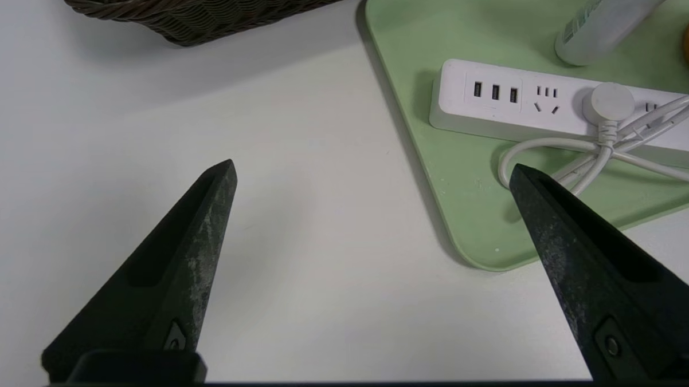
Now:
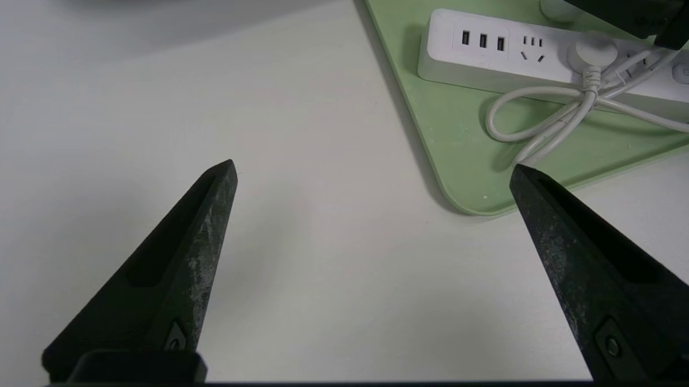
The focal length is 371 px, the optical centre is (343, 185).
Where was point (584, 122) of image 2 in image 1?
[602, 173]
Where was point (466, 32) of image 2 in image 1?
[478, 83]
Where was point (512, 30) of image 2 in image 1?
[525, 80]
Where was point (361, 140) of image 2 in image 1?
[372, 191]
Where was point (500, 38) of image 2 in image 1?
[513, 88]
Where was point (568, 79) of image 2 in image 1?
[583, 131]
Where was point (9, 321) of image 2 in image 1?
[33, 371]
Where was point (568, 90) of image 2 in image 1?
[583, 143]
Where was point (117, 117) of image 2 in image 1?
[134, 168]
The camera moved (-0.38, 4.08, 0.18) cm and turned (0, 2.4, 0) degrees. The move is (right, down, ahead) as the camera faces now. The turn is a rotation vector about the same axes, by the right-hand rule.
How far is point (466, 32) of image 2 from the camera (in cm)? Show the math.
Match in image 1: (478, 83)
Lens distortion: small
Without the rotation = (478, 83) rotated by (0, -2.4, 0) degrees = (461, 84)
Parallax in y = 84 − 32 = 52 px
Pixels from centre = 84 − 185 = -101 px
Depth = (focal length × move down − pixels from centre × move ahead) ÷ parallax = (371 × 4.08 − (-101) × 0.18) ÷ 52 = (1513.68 − (-18.18)) ÷ 52 = 1531.86 ÷ 52 = 29.5 cm
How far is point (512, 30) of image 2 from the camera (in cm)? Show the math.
Match in image 1: (525, 80)
Lens distortion: small
Without the rotation = (525, 80) rotated by (0, -2.4, 0) degrees = (506, 82)
Parallax in y = 82 − 30 = 52 px
Pixels from centre = 82 − 185 = -103 px
Depth = (focal length × move down − pixels from centre × move ahead) ÷ parallax = (371 × 4.08 − (-103) × 0.18) ÷ 52 = (1513.68 − (-18.54)) ÷ 52 = 1532.22 ÷ 52 = 29.5 cm
